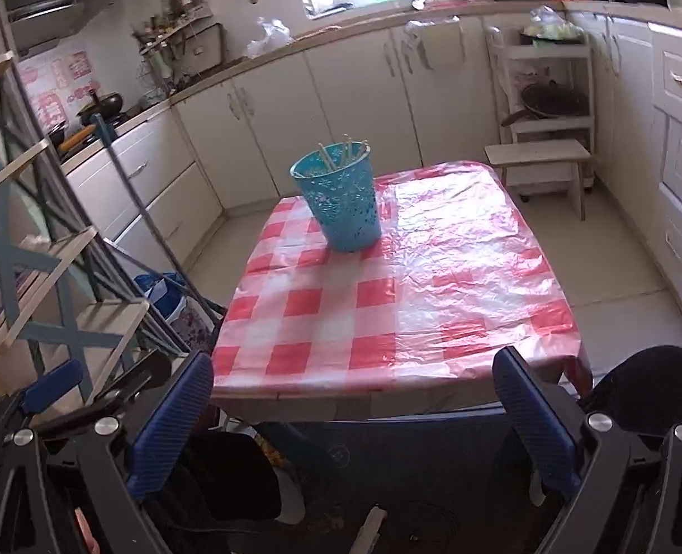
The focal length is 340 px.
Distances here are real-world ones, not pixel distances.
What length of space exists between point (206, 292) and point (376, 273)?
110.4 cm

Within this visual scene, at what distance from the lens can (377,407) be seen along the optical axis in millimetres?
405

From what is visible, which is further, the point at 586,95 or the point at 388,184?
the point at 586,95

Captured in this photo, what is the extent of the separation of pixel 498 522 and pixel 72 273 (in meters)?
1.048

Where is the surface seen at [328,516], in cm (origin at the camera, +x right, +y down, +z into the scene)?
(-3.1, 53.2, 62.9)

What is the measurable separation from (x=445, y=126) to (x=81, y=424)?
1522 millimetres

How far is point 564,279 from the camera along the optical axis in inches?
35.21

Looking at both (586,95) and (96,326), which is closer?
(96,326)

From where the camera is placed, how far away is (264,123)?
1468 mm

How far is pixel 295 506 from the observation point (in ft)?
1.956

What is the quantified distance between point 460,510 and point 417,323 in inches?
17.98

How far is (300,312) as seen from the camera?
0.518m

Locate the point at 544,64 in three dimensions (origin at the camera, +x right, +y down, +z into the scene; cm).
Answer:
(80.3, -83.0, 98.8)

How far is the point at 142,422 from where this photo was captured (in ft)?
0.244

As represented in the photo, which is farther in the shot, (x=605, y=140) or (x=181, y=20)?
(x=181, y=20)

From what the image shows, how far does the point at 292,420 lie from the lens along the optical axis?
0.458 m

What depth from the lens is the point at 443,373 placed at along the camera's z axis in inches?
14.12
